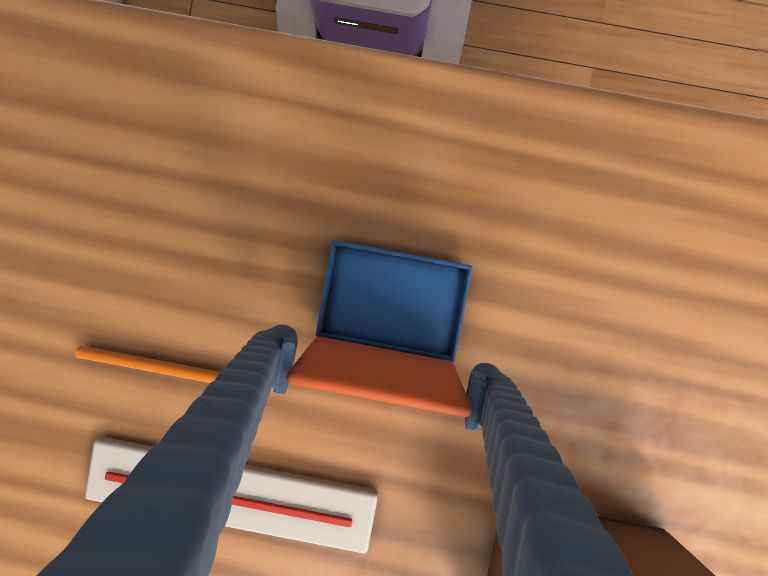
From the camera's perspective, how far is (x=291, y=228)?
354 millimetres

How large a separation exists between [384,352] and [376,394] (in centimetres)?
7.5

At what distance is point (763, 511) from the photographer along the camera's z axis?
35.3cm

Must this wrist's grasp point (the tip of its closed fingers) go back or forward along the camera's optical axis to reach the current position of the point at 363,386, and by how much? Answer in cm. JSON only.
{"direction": "back", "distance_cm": 4.7}

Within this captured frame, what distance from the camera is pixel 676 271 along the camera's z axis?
0.35 meters

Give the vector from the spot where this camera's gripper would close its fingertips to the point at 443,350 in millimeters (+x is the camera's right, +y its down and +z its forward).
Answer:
(58, -11, 45)

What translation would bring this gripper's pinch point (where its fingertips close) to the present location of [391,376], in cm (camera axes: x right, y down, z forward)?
(0.8, -0.4, -2.4)

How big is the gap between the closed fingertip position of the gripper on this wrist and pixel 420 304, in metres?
0.08

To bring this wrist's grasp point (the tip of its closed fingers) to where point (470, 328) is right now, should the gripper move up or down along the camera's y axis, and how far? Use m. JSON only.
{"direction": "up", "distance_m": 0.030}

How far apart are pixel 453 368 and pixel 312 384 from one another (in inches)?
4.97

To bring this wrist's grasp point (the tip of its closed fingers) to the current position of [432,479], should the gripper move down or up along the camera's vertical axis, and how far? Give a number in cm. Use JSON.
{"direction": "down", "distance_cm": 11.8}

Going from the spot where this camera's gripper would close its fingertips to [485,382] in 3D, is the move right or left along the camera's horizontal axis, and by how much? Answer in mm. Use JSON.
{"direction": "right", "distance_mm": 74}

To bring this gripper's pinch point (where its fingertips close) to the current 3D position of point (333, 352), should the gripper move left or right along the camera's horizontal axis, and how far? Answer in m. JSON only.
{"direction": "left", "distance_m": 0.039}

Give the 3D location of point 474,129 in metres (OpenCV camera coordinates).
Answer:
(0.086, -0.151, 0.348)

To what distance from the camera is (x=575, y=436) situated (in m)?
0.35

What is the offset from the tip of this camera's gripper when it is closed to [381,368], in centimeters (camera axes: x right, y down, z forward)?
(0.1, -0.7, -1.2)

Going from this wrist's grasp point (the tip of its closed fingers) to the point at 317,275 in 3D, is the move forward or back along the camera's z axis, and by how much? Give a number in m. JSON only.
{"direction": "forward", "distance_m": 0.059}

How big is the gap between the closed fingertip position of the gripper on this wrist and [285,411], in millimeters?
125

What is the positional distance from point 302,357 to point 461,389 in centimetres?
12.2

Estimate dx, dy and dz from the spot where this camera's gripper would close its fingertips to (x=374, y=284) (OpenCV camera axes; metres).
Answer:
(-0.006, -0.073, 0.045)
